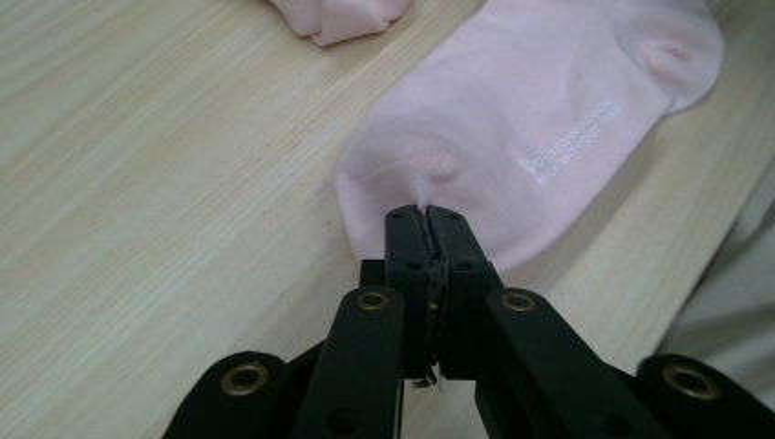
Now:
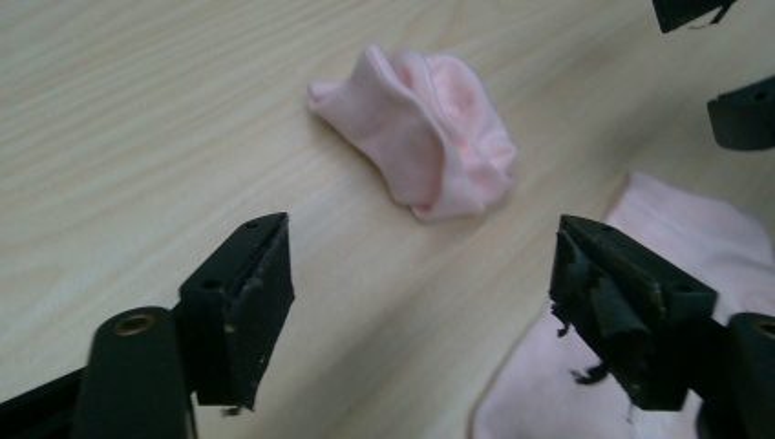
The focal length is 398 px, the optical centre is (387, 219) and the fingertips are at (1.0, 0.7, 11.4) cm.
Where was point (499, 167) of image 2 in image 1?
out of view
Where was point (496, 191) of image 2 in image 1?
[395, 6]
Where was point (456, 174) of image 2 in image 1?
out of view
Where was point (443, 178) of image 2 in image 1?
out of view
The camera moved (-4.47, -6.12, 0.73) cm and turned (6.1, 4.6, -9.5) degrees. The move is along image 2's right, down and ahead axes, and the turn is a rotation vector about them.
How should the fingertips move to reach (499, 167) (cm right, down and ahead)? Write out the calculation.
In image 1: out of view, so can't triangulate
Depth ≈ 16.7 cm
Right of the camera = (x - centre x) · depth / focal length = (499 - 387) · 16.7 / 398 = 4.7 cm
Down from the camera = (y - centre y) · depth / focal length = (167 - 219) · 16.7 / 398 = -2.2 cm
From the fingertips = (right, down, depth) - fingertips = (4.7, -2.2, 16.7) - (1.0, 0.7, 11.4) = (3.7, -2.9, 5.3) cm
Would closing now pinch that exact spot? no
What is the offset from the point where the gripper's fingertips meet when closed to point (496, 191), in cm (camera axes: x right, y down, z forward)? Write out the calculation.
In image 1: (395, 6)
Lens distortion: small
Without the rotation = (395, 6) rotated by (-6.1, -4.6, 9.5) degrees = (393, 59)
Parallax in y = 59 - 191 = -132 px
Pixels from centre = 59 - 219 = -160 px
Depth = (focal length · move down - pixels from centre · move ahead) / parallax = (398 · (-6.12) - (-160) · 0.73) / (-132) = (-2435.76 - (-116.8)) / (-132) = -2318.96 / (-132) = 17.6 cm
Right of the camera = (x - centre x) · depth / focal length = (496 - 387) · 17.6 / 398 = 4.8 cm
Down from the camera = (y - centre y) · depth / focal length = (191 - 219) · 17.6 / 398 = -1.2 cm
From the fingertips = (right, down, depth) - fingertips = (4.8, -1.2, 17.6) - (1.0, 0.7, 11.4) = (3.8, -1.9, 6.2) cm
Would closing now pinch that exact spot? no
